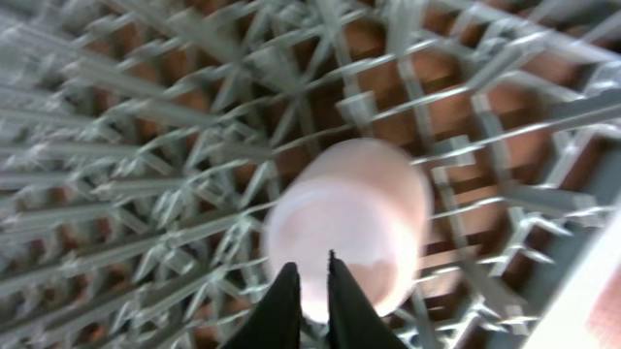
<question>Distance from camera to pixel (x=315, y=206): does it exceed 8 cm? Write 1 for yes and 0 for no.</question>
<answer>1</answer>
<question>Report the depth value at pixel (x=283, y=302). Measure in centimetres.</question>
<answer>About 6.7 cm.</answer>
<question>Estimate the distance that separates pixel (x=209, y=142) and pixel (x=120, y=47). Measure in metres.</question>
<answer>About 0.124 m.</answer>
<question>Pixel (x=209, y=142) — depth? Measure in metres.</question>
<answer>About 0.246 m.</answer>
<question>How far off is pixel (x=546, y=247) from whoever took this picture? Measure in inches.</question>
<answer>About 8.1 in.</answer>
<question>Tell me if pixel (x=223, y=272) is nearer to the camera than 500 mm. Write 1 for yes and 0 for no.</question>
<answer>1</answer>
